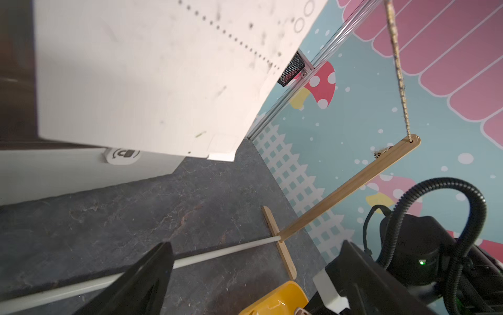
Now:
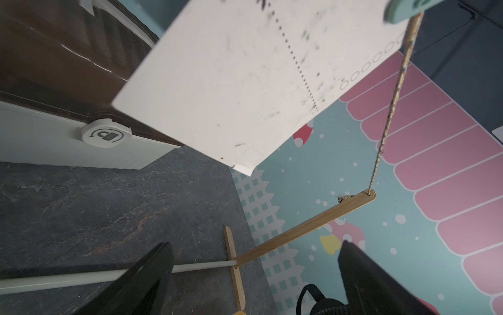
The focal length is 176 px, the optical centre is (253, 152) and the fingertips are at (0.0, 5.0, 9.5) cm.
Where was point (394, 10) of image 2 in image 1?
out of view
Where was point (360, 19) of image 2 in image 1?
out of view
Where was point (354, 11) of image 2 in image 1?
out of view
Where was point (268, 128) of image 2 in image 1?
[222, 109]
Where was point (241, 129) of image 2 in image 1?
[189, 119]
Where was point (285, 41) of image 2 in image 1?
[179, 3]
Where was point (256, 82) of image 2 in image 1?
[175, 64]
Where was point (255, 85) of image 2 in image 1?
[176, 68]
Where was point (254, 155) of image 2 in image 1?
[225, 139]
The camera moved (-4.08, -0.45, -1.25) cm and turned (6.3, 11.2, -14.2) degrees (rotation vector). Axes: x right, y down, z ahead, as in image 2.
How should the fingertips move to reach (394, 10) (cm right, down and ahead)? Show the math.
Match in image 1: out of view, so can't triangulate
Estimated depth ~ 8.8 cm
Right of the camera ~ 7.1 cm
Down from the camera ~ -6.6 cm
Offset = (right, down, depth) - fingertips = (7.1, -6.6, 8.8) - (0.0, 5.0, 9.5) = (7.1, -11.6, -0.7) cm
Would closing now pinch that exact spot? no
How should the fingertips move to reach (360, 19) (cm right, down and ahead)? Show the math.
Match in image 1: out of view, so can't triangulate
Estimated depth ~ 8.7 cm
Right of the camera ~ 5.3 cm
Down from the camera ~ -6.2 cm
Offset = (right, down, depth) - fingertips = (5.3, -6.2, 8.7) - (0.0, 5.0, 9.5) = (5.3, -11.2, -0.8) cm
Would closing now pinch that exact spot? no
